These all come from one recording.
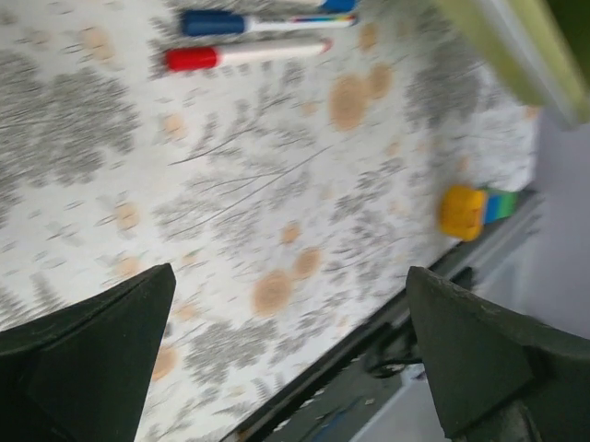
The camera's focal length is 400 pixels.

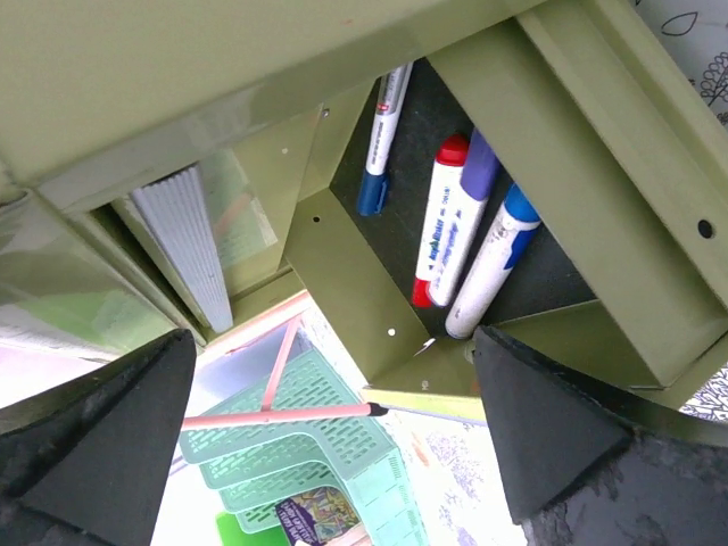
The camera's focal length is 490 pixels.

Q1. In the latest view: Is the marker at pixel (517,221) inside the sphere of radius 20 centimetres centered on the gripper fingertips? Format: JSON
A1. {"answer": true}

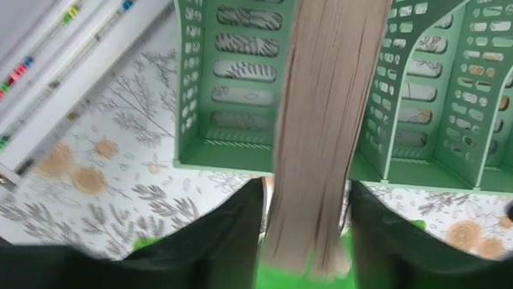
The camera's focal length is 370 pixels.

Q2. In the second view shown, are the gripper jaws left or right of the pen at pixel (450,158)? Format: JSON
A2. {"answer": "left"}

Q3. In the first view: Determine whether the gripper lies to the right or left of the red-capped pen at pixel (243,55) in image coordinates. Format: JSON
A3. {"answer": "right"}

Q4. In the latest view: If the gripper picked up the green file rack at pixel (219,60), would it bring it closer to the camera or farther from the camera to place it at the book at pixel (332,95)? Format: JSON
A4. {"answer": "closer"}

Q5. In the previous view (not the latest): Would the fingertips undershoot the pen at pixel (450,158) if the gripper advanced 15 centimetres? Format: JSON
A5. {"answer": false}

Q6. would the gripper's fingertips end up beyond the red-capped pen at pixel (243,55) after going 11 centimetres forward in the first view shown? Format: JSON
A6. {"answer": false}

